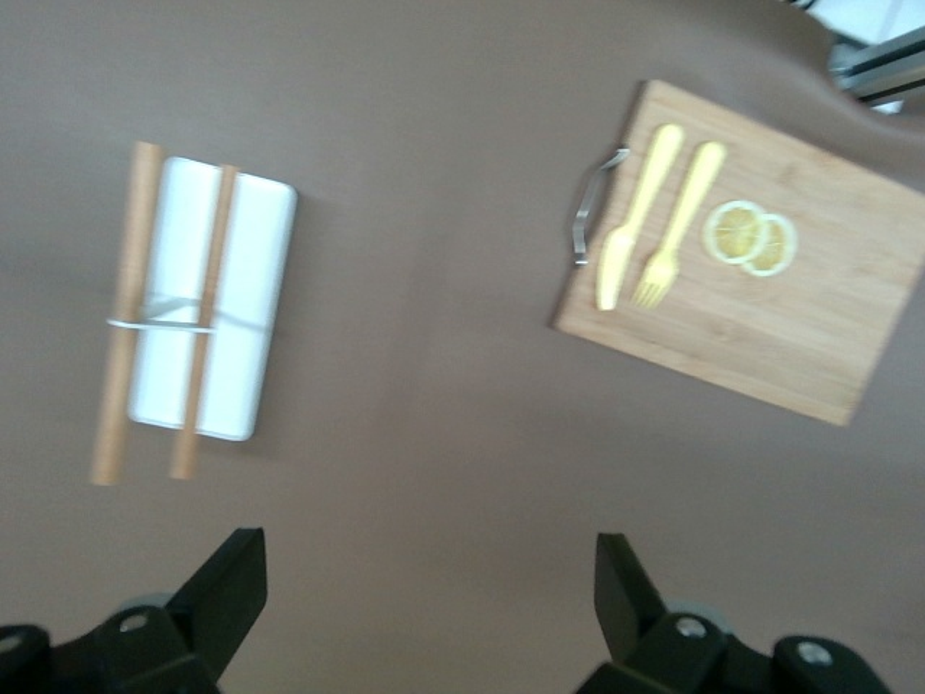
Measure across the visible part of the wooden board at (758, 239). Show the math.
Real size ≈ 24.3 cm
Edges: (705, 379), (797, 139)
Apparent size = √((797 − 705)² + (379 − 139)²) = 257 px
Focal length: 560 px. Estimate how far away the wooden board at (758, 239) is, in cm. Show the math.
Depth = focal length × real size / apparent size = 560 × 24.3 / 257 = 52.9 cm
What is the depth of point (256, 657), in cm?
57.9
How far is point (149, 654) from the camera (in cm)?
9.7
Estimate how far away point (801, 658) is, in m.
0.095
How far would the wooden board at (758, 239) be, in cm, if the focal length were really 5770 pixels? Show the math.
Depth = focal length × real size / apparent size = 5770 × 24.3 / 257 = 545.6 cm
